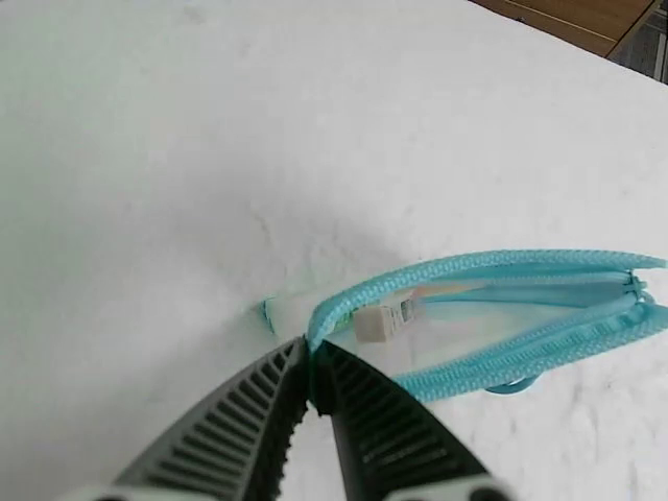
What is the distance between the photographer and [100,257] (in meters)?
0.330

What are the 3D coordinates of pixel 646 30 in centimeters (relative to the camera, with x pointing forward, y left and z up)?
(148.6, -98.9, 70.1)

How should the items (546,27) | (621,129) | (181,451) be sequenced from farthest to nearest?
(546,27) → (621,129) → (181,451)

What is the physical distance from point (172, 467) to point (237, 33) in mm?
415

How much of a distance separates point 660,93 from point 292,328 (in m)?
0.426

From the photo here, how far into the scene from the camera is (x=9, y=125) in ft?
1.181

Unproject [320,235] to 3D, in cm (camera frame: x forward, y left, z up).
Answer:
(35.6, 1.0, 1.3)

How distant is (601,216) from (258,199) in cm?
28.3

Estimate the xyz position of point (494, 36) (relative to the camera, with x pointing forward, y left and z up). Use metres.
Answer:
(0.461, -0.156, 0.210)

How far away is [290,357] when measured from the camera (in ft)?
0.409

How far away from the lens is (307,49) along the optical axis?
426 mm

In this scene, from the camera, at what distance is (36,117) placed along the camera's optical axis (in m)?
0.366

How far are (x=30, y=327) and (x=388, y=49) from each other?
366 millimetres

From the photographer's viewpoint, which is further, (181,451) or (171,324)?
(171,324)

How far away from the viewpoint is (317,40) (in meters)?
0.431

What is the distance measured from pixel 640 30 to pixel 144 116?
5.496ft

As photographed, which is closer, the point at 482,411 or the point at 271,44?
the point at 482,411

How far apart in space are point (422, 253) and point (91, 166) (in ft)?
0.847

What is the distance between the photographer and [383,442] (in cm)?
9.4

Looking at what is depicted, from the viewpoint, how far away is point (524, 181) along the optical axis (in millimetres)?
399

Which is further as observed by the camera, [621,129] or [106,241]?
[621,129]

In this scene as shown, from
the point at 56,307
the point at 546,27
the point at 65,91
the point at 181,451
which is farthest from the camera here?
the point at 546,27

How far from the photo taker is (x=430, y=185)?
386 mm
